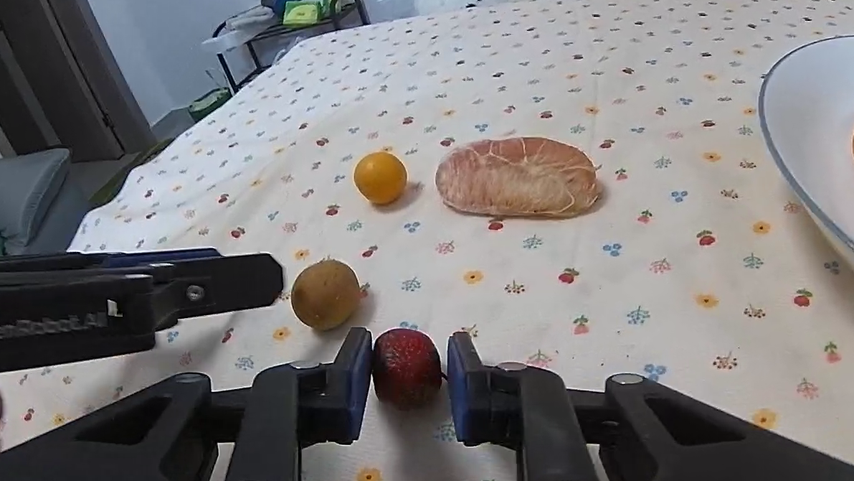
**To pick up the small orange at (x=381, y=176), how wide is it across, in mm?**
roughly 25 millimetres

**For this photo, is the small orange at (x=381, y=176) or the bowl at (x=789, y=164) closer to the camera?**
Closer: the bowl

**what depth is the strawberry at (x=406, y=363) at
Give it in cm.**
I'd say 12.9 centimetres.

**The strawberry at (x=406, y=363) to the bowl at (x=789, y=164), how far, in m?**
I get 0.142 metres.

